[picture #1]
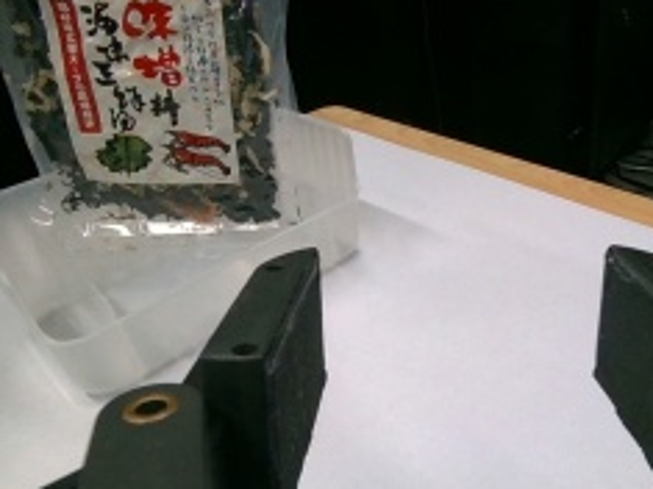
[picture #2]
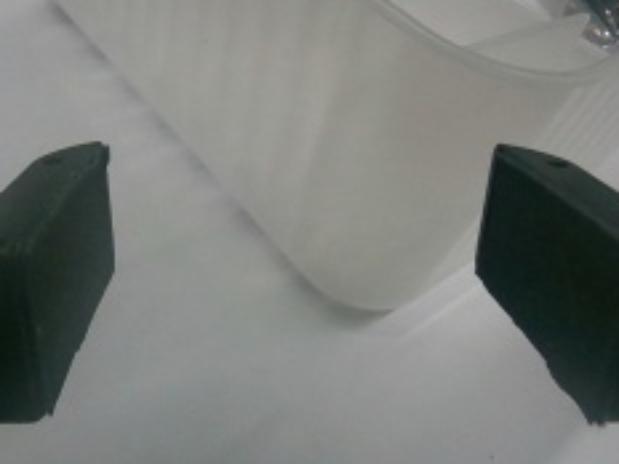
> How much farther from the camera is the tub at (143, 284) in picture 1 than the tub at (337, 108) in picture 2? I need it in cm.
34.6
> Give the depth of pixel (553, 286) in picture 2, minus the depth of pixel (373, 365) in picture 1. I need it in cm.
-26.5
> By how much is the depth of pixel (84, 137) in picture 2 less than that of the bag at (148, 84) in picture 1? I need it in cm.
17.9
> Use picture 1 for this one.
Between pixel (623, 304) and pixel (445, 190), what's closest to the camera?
pixel (623, 304)
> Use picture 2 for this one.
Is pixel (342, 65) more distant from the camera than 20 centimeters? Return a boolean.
False
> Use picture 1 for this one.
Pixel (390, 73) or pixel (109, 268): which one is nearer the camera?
pixel (109, 268)
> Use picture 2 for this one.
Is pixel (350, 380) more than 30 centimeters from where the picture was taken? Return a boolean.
False
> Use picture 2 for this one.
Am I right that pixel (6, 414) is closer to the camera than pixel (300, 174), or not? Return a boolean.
True
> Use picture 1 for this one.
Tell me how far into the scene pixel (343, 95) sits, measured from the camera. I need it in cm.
167.0
